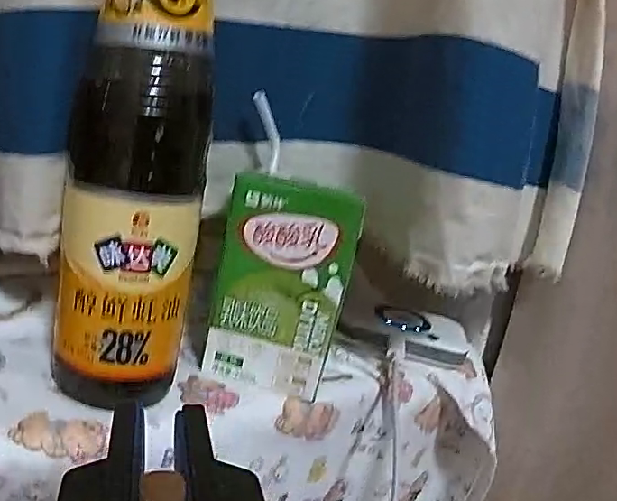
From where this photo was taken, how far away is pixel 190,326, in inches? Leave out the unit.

12.8

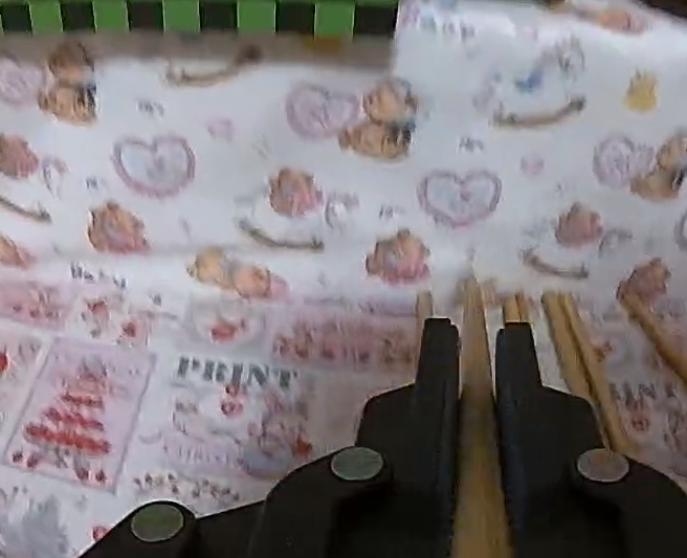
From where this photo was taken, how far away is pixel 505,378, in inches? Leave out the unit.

4.1

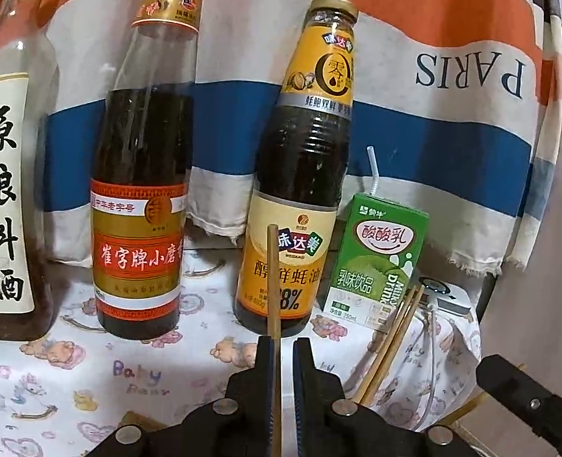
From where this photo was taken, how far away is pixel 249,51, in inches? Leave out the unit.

7.2

